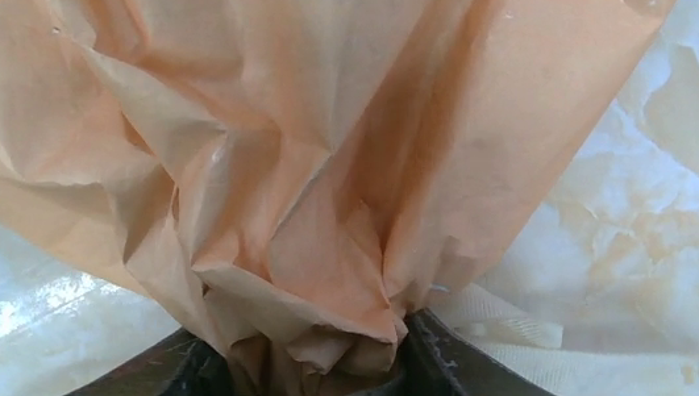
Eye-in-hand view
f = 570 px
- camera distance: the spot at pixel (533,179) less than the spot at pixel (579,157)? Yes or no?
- Yes
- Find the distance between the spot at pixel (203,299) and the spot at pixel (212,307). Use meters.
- 0.003 metres
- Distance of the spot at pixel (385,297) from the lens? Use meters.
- 0.108 metres
